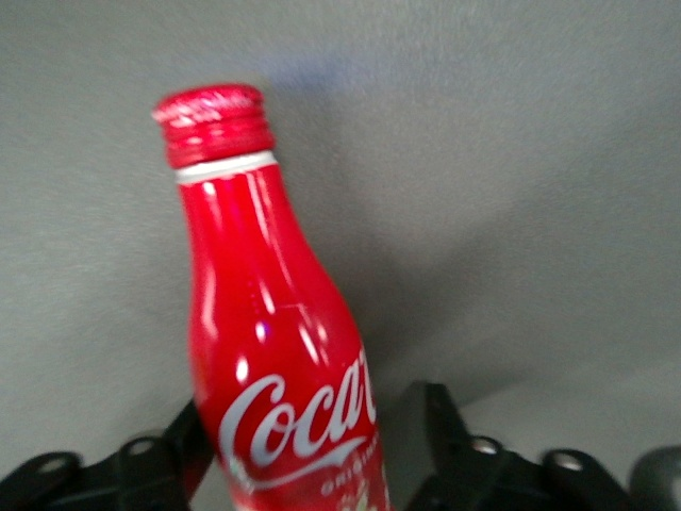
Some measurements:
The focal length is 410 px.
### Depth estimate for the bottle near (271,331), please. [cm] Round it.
Estimated at 10 cm.

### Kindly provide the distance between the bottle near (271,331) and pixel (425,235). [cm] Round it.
Looks like 6 cm.

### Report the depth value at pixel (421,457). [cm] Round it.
It's roughly 16 cm from the lens.

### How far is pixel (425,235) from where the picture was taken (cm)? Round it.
I'd estimate 13 cm.

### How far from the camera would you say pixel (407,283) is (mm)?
Depth: 139 mm.

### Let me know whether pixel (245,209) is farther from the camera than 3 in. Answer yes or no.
Yes

